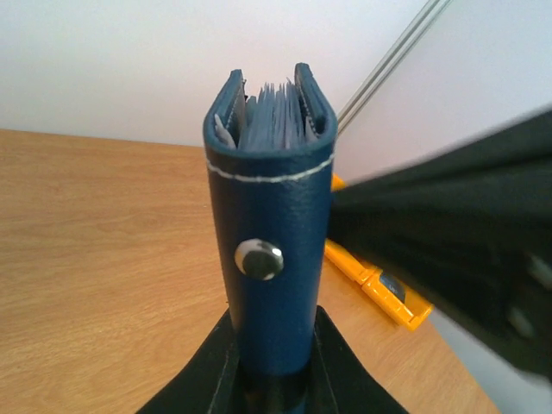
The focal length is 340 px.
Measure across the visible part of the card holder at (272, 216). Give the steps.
True size ≈ 1.7 cm
Edges: (216, 227), (328, 215)
Size in the image = sqrt((328 - 216)^2 + (227 - 215)^2) = 113 px
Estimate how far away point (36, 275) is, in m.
0.350
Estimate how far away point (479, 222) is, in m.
0.075
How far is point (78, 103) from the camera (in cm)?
48.1
